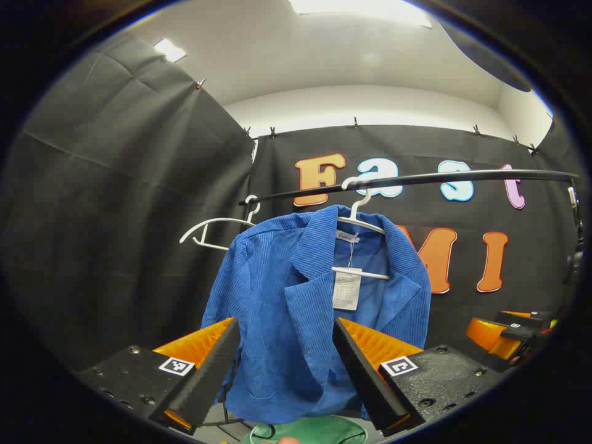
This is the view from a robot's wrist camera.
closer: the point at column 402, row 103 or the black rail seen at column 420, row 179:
the black rail seen at column 420, row 179
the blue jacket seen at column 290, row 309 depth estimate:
0.28 meters
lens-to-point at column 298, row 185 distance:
1.05 meters
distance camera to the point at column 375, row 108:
1.51 meters
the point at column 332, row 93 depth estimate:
1.83 meters
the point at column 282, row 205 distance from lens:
1.04 meters
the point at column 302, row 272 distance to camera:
0.30 meters
